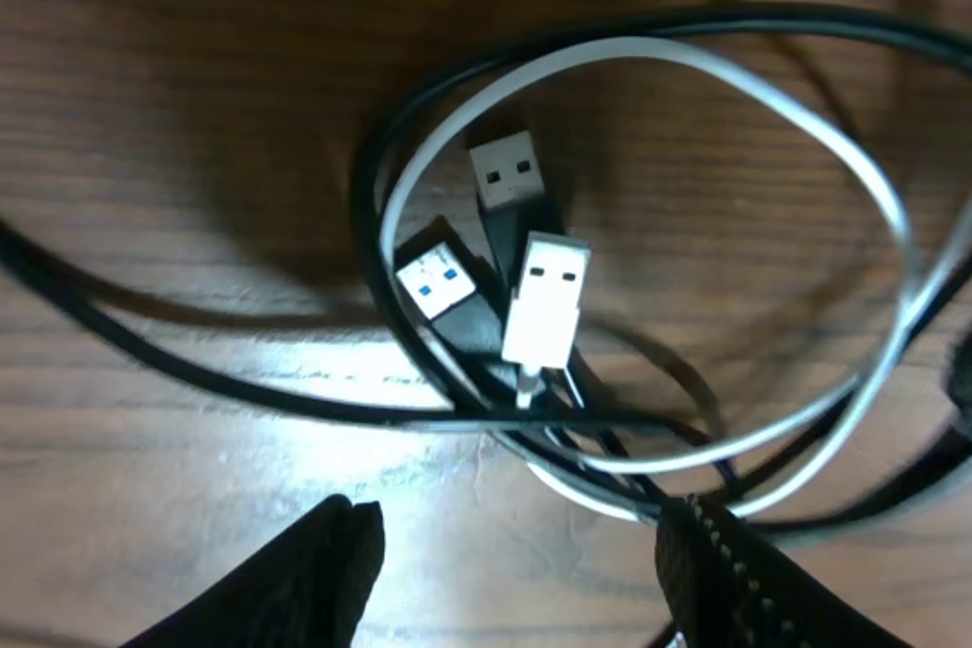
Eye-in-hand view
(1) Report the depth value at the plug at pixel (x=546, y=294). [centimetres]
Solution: 11.3 cm
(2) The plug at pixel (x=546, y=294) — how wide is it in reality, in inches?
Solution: 0.5 in
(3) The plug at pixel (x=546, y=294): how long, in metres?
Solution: 0.026 m
